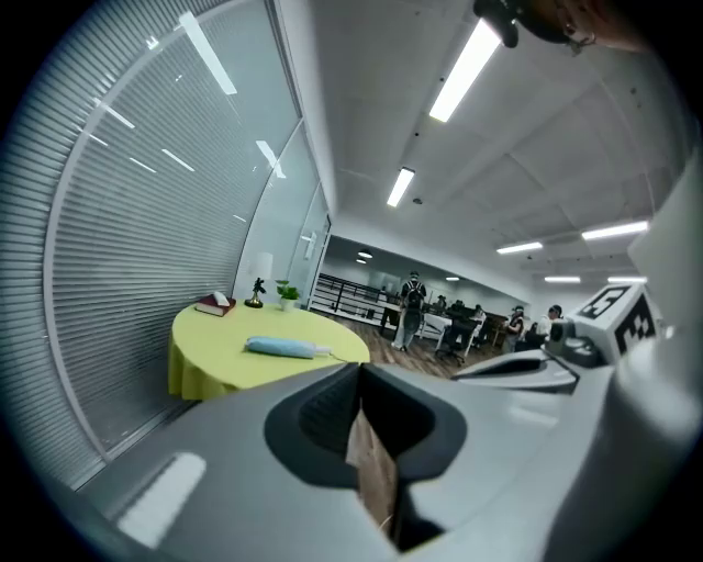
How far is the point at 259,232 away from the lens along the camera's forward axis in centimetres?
125.2

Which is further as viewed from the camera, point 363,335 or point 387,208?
point 387,208

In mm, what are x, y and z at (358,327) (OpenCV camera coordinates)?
(73, 1150, 3963)

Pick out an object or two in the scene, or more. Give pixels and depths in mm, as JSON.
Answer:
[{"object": "umbrella", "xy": [280, 348], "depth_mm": 577}]

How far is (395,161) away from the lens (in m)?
2.971

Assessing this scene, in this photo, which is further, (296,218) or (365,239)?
(365,239)

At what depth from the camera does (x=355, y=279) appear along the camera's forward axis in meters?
4.888

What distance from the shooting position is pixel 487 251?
14.475 feet

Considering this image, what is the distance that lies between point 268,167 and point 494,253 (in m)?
6.172

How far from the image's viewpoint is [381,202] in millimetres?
4380

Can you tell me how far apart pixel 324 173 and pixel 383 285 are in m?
3.436

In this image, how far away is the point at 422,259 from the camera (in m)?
4.415

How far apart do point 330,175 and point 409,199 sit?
2.510 m

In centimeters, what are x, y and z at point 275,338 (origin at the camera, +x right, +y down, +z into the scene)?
(-31.7, 22.9, 59.6)

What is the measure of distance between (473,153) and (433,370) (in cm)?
385.8

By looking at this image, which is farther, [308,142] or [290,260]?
[290,260]

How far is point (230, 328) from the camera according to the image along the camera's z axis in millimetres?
636

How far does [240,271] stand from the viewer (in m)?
1.134
